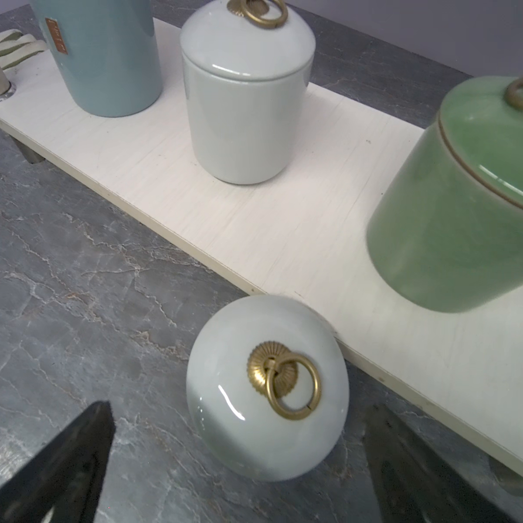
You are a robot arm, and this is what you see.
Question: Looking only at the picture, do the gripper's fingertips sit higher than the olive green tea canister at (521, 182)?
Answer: no

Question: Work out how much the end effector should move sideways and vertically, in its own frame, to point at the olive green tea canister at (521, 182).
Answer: 100 mm right; 63 mm up

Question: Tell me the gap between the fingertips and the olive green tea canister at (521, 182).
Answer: 125 mm

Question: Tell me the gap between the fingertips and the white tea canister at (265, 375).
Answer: 30 mm

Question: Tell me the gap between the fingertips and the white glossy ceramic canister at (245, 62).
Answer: 148 mm

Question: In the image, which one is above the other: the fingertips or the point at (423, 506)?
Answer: the fingertips

